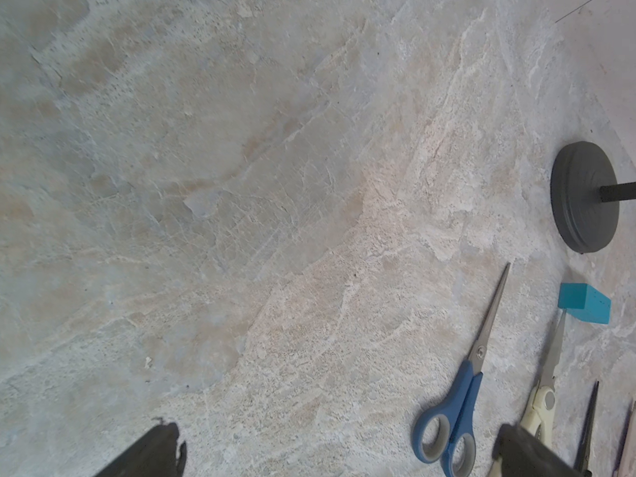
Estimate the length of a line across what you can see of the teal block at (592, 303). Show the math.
Actual span ~ 5.5 cm
Endpoints: (558, 298), (611, 306)
Span in pixels = sqrt((611 - 558)**2 + (306 - 298)**2) = 54 px
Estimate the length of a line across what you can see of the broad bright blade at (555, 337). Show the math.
Actual span ~ 7.0 cm
Endpoints: (545, 385), (562, 310)
Span in pixels = sqrt((562 - 545)**2 + (385 - 310)**2) = 77 px
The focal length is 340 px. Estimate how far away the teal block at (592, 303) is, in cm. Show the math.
Depth = focal length * actual span / span in pixels = 340 * 5.5 / 54 = 34.6 cm
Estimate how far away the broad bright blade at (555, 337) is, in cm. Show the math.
Depth = focal length * actual span / span in pixels = 340 * 7.0 / 77 = 30.9 cm
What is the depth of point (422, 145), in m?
0.263
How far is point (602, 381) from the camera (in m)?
0.380
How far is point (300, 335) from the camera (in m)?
0.206
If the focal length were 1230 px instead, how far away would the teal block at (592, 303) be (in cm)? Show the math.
Depth = focal length * actual span / span in pixels = 1230 * 5.5 / 54 = 125.3 cm
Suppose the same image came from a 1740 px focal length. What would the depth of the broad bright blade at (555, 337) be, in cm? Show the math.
Depth = focal length * actual span / span in pixels = 1740 * 7.0 / 77 = 158.2 cm
